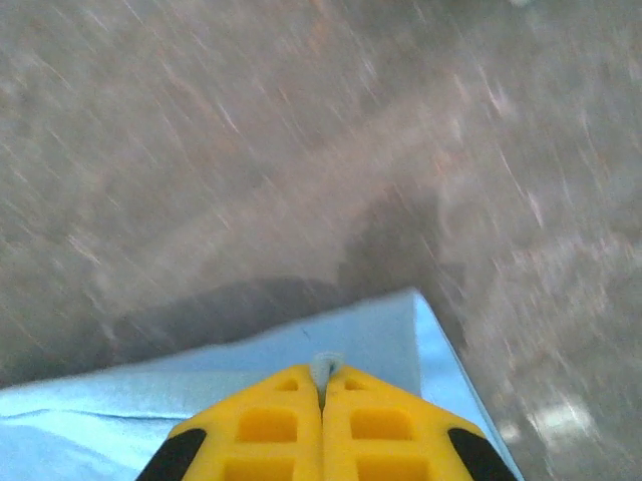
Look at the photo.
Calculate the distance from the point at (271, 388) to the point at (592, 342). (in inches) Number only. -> 5.0
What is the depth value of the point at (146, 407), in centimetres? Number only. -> 16.5
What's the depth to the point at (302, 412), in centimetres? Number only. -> 6.9
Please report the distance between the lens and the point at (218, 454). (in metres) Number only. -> 0.057
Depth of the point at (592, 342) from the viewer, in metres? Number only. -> 0.143
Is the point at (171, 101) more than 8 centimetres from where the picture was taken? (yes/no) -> Yes
